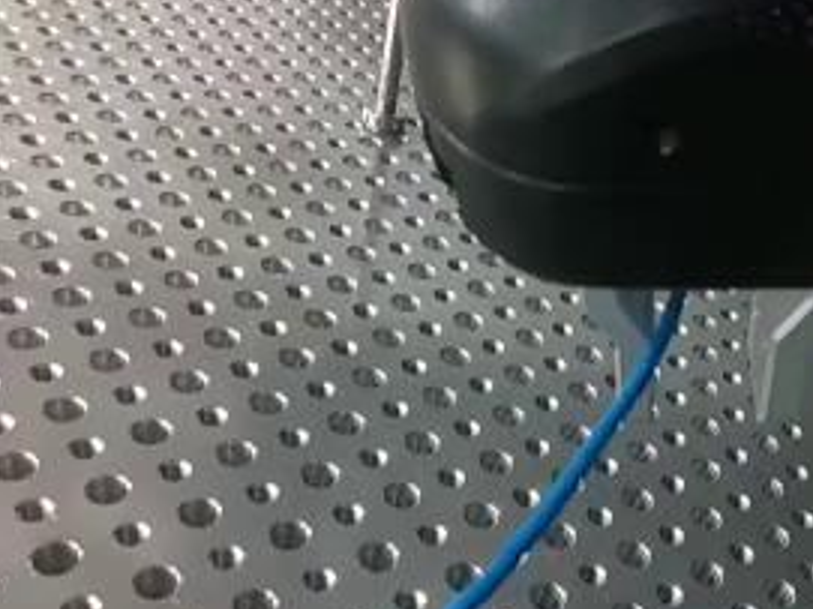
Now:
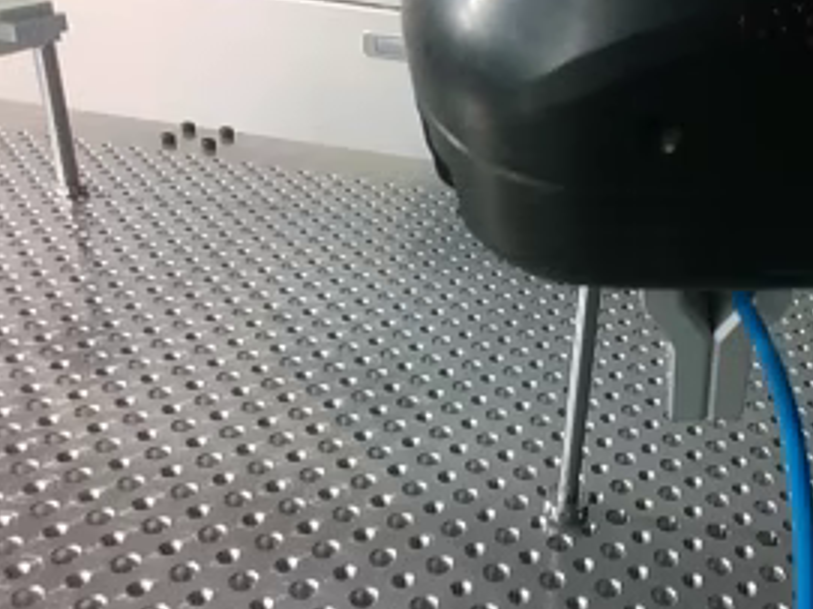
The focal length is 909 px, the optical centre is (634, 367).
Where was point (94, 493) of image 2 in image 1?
out of view
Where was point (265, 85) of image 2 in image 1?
out of view
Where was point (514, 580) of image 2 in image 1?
[320, 154]
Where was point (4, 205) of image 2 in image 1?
out of view
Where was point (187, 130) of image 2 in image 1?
out of view
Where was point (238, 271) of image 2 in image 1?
out of view
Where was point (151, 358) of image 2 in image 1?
out of view
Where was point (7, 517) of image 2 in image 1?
out of view
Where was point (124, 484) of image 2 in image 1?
out of view
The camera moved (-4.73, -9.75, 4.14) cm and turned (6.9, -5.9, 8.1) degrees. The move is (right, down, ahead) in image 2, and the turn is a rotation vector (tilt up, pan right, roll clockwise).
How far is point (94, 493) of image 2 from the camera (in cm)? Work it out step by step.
Match in image 1: out of view, so can't triangulate
Depth by eye ~ 33.4 cm
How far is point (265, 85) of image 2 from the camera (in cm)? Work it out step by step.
Match in image 1: out of view, so can't triangulate
Depth by eye ~ 114.9 cm
